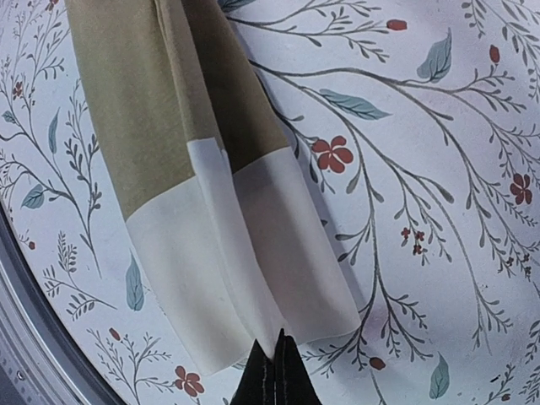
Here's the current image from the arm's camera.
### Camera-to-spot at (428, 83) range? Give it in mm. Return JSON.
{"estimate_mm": 100}

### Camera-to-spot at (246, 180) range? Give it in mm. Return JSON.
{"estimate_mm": 111}

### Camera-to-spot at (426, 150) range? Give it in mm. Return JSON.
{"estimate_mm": 102}

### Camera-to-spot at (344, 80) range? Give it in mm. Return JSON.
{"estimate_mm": 107}

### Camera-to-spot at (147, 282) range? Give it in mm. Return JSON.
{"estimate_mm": 127}

